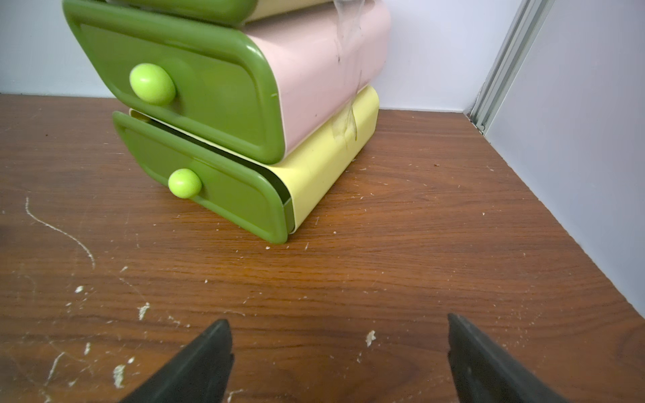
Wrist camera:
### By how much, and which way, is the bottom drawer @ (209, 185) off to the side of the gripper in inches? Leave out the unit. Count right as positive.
-4.3

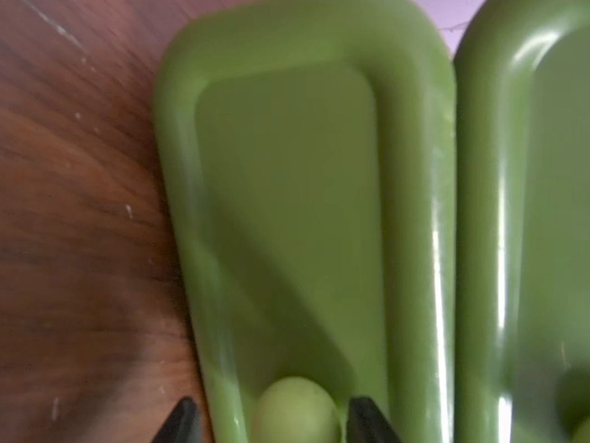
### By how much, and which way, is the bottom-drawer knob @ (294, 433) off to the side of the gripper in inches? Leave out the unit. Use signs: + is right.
+0.2

